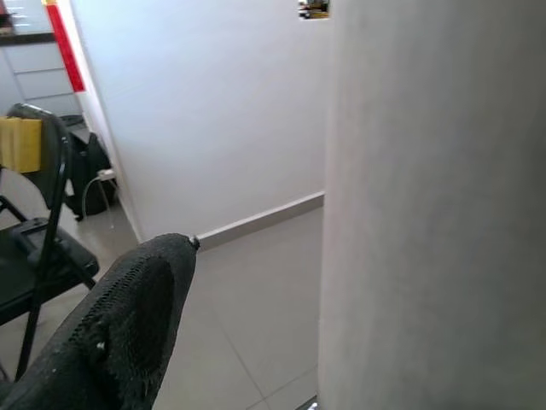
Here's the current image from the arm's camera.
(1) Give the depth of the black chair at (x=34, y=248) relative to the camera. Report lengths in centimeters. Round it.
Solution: 95
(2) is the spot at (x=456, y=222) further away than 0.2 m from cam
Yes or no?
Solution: no
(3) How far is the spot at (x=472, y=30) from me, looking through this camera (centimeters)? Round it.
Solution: 9
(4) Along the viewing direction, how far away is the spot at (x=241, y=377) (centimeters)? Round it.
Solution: 91
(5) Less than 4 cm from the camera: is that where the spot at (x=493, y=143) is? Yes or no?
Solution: no
